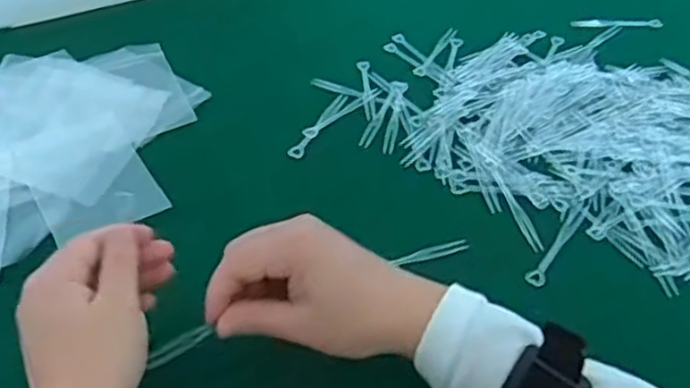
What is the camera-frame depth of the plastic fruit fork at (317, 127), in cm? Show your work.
Edges: (347, 99), (289, 157)
True size parallel to the image plane ≈ 6.8 cm
Size in the image = √((347 - 289)² + (157 - 99)²) = 82 px
Focal length ≈ 710 px
Depth = focal length × true size / size in the image = 710 × 6.8 / 82 = 58.9 cm
